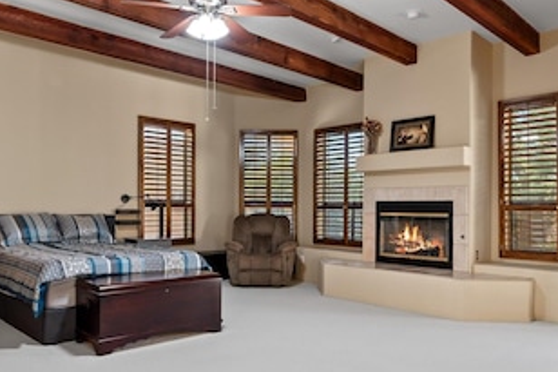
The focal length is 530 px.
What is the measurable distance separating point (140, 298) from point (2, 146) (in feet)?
9.57

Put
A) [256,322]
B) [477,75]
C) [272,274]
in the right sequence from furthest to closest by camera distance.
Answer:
[272,274] > [477,75] > [256,322]

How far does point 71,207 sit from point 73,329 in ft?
8.24

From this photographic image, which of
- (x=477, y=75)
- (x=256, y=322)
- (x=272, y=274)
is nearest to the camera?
(x=256, y=322)

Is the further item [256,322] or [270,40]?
[270,40]

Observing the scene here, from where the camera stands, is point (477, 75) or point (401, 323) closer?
point (401, 323)

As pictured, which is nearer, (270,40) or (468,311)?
(468,311)

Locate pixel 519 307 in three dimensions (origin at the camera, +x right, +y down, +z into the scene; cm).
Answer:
(230, 117, 517)

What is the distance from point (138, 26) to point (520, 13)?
382 cm

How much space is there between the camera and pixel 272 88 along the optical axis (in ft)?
25.4

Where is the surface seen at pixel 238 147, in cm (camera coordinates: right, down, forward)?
(-64, -58, 822)

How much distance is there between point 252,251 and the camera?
7415mm

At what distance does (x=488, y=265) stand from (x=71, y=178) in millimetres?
4871

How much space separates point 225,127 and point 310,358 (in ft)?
16.1

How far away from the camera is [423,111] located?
247 inches

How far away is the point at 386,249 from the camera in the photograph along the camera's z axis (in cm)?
661

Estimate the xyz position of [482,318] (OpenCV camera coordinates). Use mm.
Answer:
(1959, 1282, 5176)

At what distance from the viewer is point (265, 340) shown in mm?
4316

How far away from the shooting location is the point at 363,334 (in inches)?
179

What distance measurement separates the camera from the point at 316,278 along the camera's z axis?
299 inches

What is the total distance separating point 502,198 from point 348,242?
2.17 metres

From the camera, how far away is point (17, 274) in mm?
4439

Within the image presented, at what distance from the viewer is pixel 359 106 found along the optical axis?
24.7 feet
